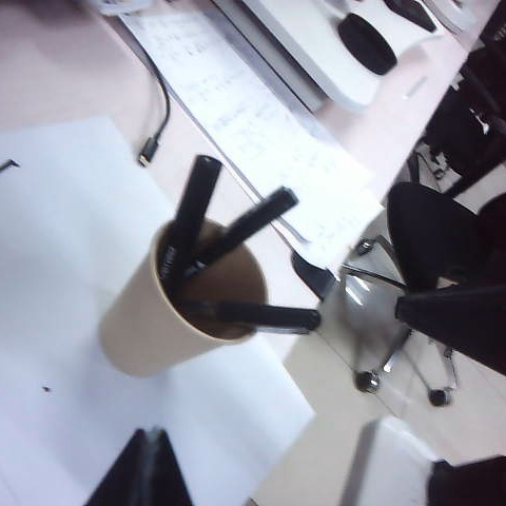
**Question:** Is the marker at [193, 206] inside 7.5cm of the manipulator's finger tips? (yes/no)
**Answer:** No.

**Question:** Is the separation between the cup at [170, 316] and the tool tip below 6.1cm? (yes/no)
**Answer:** No.

